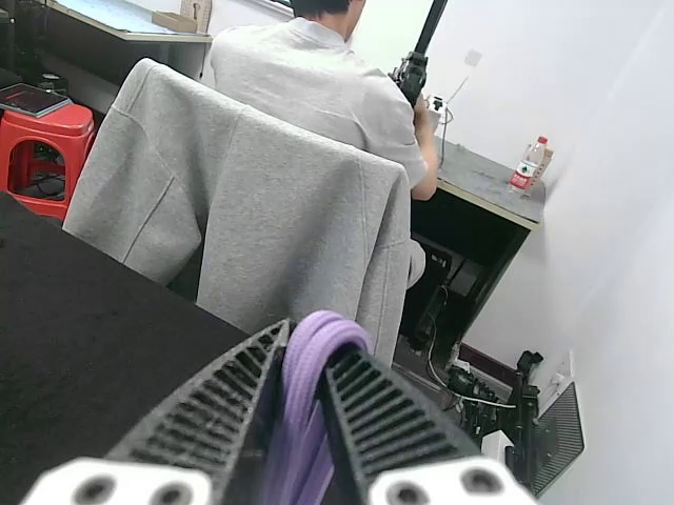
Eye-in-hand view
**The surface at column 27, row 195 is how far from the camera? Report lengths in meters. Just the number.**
1.821

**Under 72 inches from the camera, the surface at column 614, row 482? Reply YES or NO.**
YES

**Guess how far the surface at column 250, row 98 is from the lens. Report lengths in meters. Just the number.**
0.892

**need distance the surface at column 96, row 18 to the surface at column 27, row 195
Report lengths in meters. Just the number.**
0.760

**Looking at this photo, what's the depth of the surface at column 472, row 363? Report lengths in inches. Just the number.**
80.4

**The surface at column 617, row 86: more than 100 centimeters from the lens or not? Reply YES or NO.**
YES

